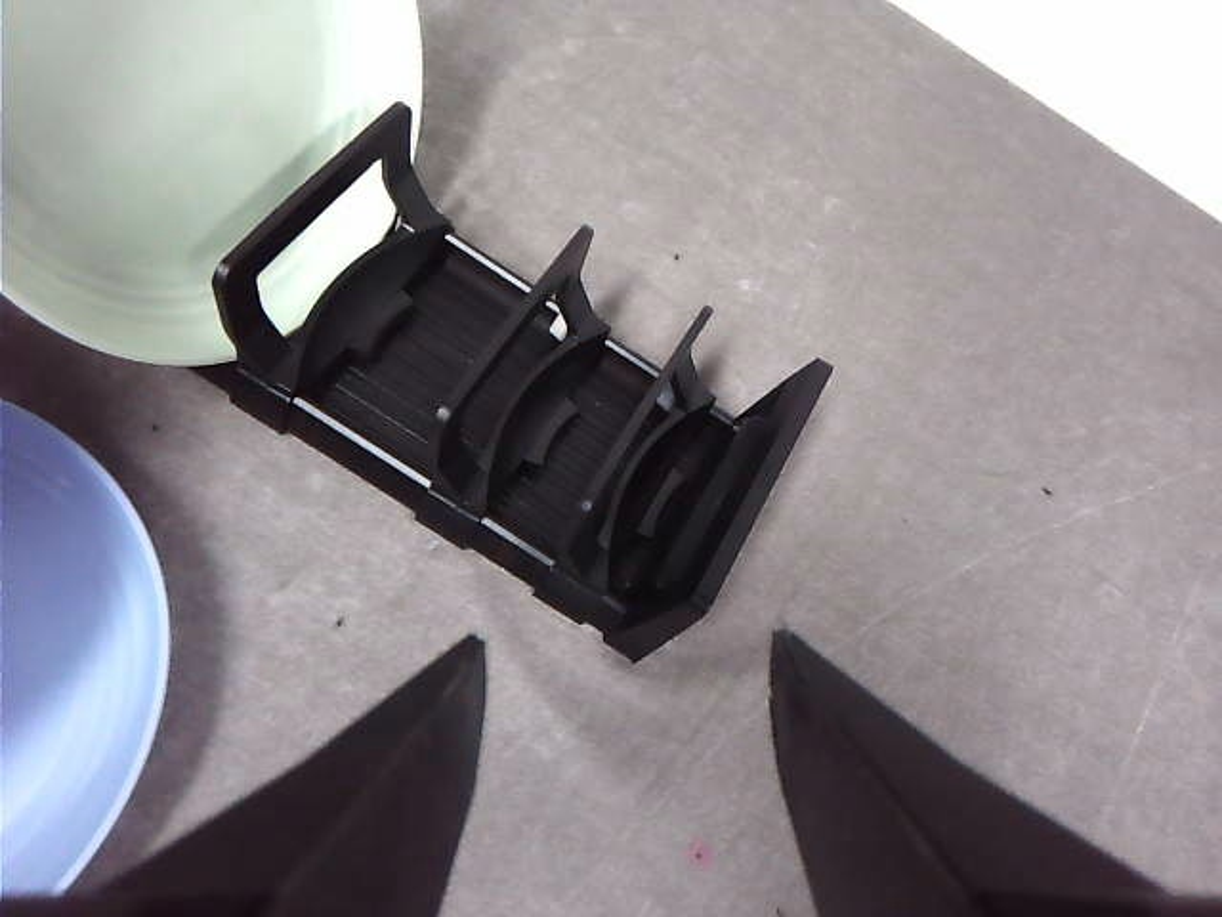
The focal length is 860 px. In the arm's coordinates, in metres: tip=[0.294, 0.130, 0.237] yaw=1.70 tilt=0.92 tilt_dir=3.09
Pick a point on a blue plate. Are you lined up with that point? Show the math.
Blue plate: pixel (83, 591)
Going straight down, the gripper lands at: (479, 836)
Gap right in the image ~ -0.138 m
Gap up in the image ~ 0.067 m
Image right, in the arm's axes = (cos(yaw), sin(yaw)) = (cos(1.70), sin(1.70)) = (-0.129, 0.992)
Image up, in the arm's axes = (-sin(yaw), cos(yaw)) = (-0.992, -0.129)
Move = gap right * image right + gap up * image up = -0.138 * (-0.129, 0.992) + 0.067 * (-0.992, -0.129) = (-0.049, -0.146) m
New position = tip + move = (0.294, 0.130) + (-0.049, -0.146) = (0.245, -0.016) m
Length of the move = sqrt((-0.049)**2 + (-0.146)**2) = 0.154 m
Lined up (within 0.02 m)? 0.154 >= 0.02, so no
